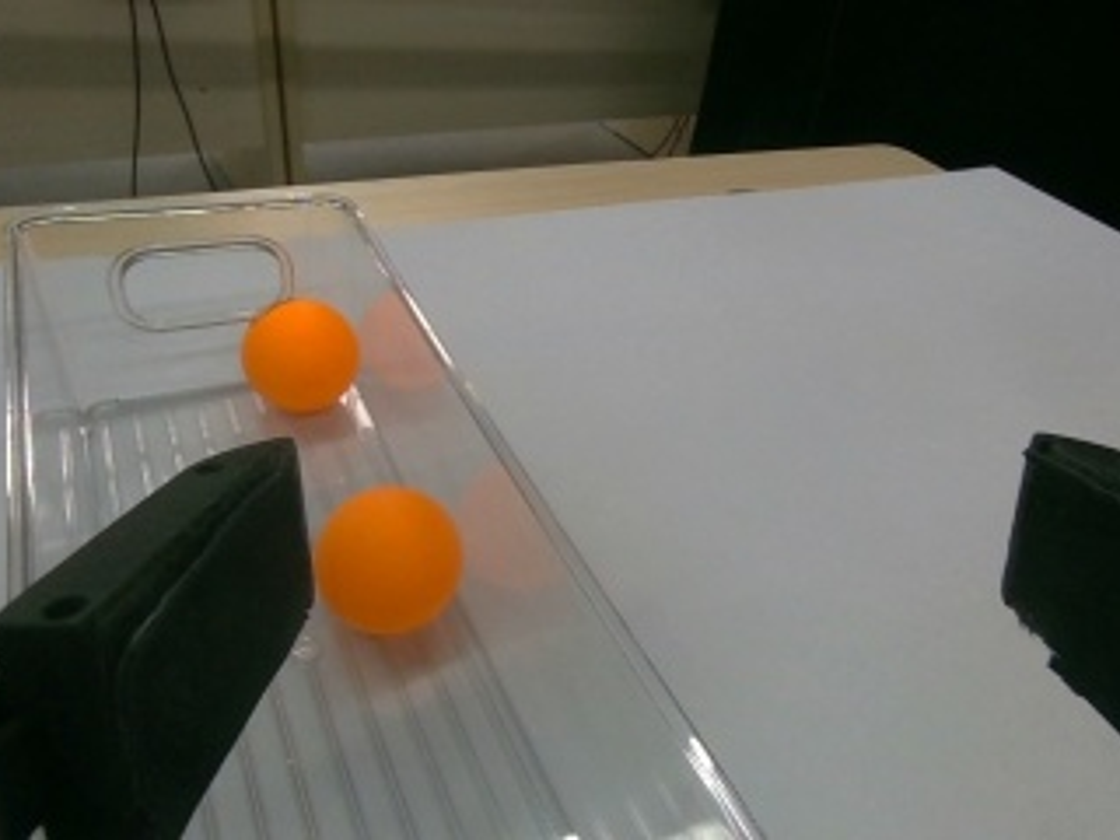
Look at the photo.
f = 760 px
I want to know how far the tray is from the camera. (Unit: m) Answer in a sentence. The tray is at a depth of 0.205 m.
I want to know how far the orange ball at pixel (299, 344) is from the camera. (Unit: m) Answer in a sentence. The orange ball at pixel (299, 344) is at a depth of 0.257 m.
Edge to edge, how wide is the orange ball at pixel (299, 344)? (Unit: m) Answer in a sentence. Edge to edge, the orange ball at pixel (299, 344) spans 0.036 m.
